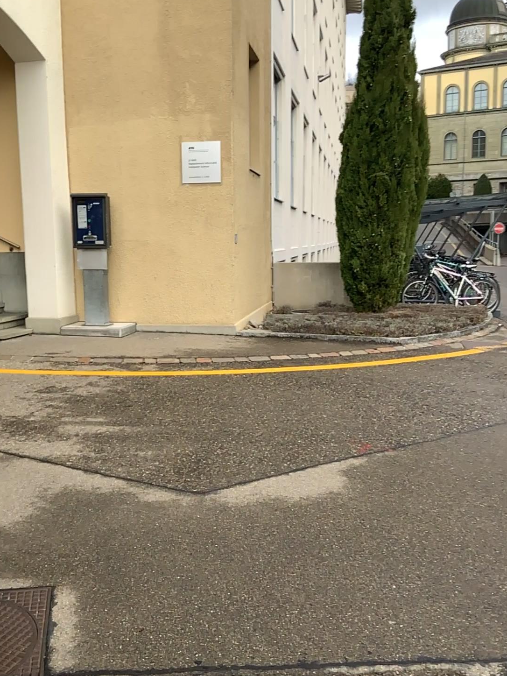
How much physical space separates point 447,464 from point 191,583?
2208 mm

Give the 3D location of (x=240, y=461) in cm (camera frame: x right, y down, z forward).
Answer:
(-9, 81, 491)

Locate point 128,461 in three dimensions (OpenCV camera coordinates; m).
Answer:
(-0.81, 0.80, 4.81)

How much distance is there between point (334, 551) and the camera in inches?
137

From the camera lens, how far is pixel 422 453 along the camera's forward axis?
4986 millimetres

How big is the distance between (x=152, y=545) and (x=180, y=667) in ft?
3.19

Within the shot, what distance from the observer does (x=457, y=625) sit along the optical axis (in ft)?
9.46

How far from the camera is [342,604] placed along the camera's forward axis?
3.00 metres

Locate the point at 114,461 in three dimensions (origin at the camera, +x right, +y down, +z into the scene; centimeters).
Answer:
(-90, 80, 479)

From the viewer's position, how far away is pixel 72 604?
9.61 feet

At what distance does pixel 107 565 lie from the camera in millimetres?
3263

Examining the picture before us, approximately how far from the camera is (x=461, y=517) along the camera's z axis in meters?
3.92

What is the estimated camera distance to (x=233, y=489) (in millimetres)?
4337

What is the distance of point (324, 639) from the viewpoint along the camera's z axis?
108 inches
